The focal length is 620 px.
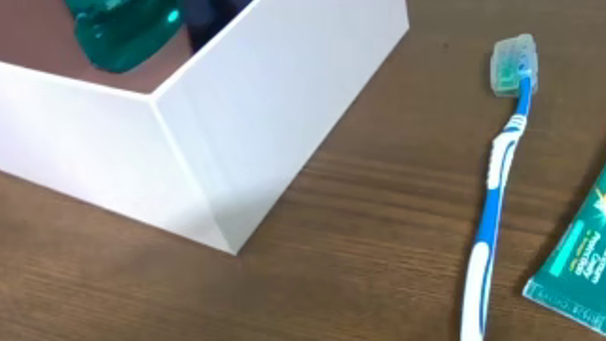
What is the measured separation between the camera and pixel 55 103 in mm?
268

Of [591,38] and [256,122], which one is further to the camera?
[591,38]

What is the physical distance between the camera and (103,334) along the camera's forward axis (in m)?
0.27

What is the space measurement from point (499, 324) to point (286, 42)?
0.497 ft

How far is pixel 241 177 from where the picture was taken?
0.28m

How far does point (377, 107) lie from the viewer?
0.34m

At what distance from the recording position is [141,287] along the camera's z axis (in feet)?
0.95

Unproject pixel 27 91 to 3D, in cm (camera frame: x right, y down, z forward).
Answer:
(-11.2, -3.1, 27.2)

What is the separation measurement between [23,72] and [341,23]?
14.5cm

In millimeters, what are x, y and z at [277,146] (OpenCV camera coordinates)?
(-11, -11, 296)

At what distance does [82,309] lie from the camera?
11.32 inches

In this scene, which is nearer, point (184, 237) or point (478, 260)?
point (478, 260)

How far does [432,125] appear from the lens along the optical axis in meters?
0.32

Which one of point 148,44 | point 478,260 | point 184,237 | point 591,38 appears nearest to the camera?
point 478,260

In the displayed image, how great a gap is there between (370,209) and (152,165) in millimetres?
98

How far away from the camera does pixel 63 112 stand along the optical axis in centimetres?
26.9

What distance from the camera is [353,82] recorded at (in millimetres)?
343

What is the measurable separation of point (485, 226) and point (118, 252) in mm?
175

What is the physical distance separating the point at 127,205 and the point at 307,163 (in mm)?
90

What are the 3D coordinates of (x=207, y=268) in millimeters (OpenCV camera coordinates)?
(-43, 45, 287)

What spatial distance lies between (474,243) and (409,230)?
30mm

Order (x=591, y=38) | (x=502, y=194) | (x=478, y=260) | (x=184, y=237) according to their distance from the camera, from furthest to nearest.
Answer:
(x=591, y=38), (x=184, y=237), (x=502, y=194), (x=478, y=260)

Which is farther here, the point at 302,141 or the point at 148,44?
the point at 148,44
